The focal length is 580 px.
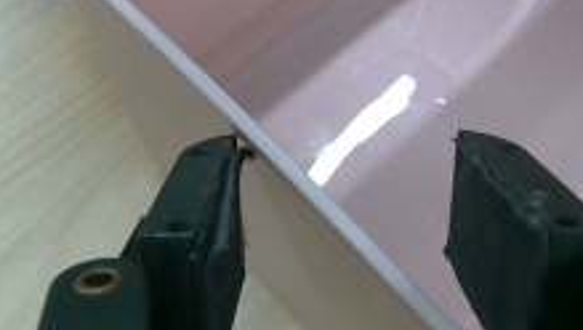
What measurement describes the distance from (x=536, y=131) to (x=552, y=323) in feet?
0.596

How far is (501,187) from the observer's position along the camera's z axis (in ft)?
0.266

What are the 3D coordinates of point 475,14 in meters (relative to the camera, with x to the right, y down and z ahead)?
(0.085, -0.070, 0.263)

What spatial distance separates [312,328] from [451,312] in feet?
0.163

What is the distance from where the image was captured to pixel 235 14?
0.229 m

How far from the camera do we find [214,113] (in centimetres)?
10.0

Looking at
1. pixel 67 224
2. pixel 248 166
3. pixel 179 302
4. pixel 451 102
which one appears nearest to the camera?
pixel 179 302

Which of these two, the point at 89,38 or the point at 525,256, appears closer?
the point at 525,256

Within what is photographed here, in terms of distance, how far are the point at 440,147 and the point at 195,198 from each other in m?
0.170

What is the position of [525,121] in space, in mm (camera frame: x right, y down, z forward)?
(98, -18, 239)

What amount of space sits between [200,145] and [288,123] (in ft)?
0.461

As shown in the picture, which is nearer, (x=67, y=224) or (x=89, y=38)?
(x=67, y=224)

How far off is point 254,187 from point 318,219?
2.7cm

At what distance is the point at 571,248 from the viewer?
69 mm

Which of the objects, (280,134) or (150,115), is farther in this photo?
(280,134)

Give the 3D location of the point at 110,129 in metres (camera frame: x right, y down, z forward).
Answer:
(-0.074, -0.015, 0.240)

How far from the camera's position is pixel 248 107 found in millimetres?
239

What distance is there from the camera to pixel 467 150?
93mm

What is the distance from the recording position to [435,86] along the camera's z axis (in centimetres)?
24.6

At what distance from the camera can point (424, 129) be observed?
0.237 m

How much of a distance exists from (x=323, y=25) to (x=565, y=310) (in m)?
0.204

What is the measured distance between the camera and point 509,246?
0.256ft

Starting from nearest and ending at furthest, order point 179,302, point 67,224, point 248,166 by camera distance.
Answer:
point 179,302, point 248,166, point 67,224
